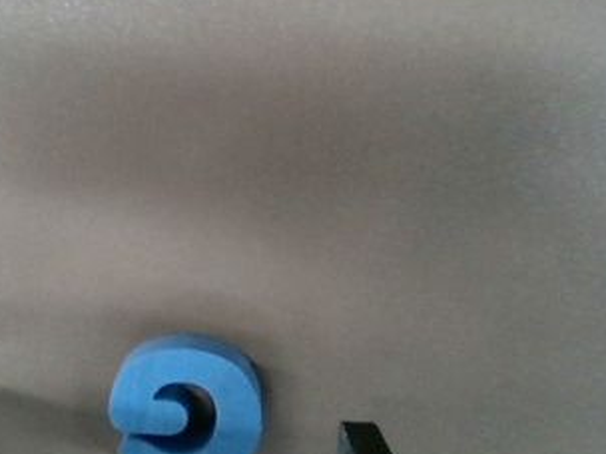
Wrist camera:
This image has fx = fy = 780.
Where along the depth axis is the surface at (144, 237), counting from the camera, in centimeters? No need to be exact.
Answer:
Estimated at 16 cm.
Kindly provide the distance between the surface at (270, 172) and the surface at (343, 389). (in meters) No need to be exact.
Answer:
Close to 0.05 m.
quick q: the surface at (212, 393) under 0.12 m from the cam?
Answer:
no
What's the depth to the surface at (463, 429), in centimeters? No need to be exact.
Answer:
It's roughly 18 cm from the lens.
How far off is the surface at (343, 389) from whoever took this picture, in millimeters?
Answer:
The surface at (343, 389) sits about 171 mm away.
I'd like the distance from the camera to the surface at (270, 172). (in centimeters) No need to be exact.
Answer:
The camera is 16 cm from the surface at (270, 172).
